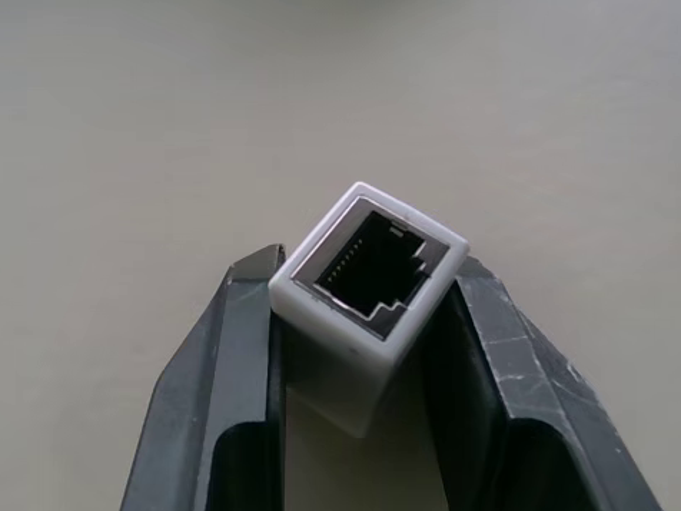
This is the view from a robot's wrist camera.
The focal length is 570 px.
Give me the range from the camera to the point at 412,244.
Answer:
Estimated at 7.7 cm.
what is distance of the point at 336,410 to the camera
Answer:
Somewhere near 8.7 cm.
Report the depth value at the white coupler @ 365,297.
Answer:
I'd estimate 7.5 cm.
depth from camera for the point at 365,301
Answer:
I'd estimate 7.5 cm.
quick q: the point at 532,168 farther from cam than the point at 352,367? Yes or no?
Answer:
Yes
